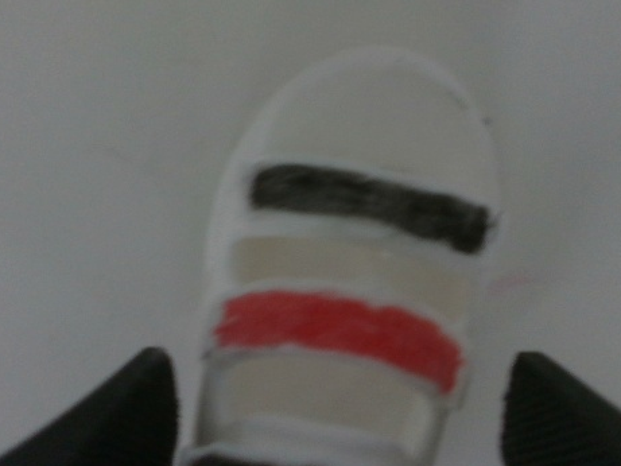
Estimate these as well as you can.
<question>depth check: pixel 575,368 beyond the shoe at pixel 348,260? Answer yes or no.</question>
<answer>yes</answer>
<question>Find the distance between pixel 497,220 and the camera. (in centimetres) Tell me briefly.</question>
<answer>That's 14.7 centimeters.</answer>
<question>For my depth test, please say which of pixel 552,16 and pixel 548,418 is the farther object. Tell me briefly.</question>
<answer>That's pixel 552,16.</answer>
